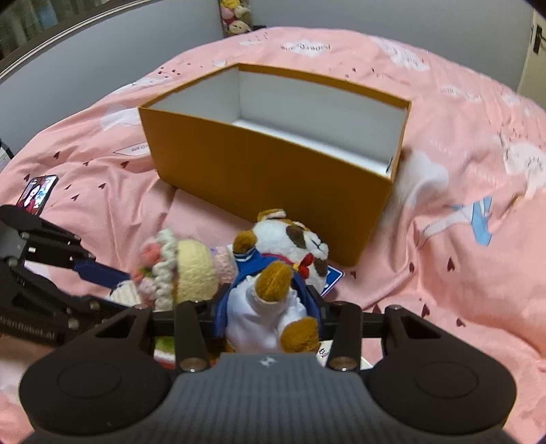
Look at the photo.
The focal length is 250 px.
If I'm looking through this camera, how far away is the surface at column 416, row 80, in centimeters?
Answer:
Maybe 56.4 centimeters.
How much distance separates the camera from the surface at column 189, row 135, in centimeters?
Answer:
24.9 centimeters or so.
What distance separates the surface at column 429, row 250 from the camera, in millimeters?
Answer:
Roughly 248 millimeters from the viewpoint.
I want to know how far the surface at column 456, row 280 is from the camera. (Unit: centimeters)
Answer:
Close to 20.6 centimeters.
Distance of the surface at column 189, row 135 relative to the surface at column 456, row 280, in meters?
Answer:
Best guess: 0.317 meters.
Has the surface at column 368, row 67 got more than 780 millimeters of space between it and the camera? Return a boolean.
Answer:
false
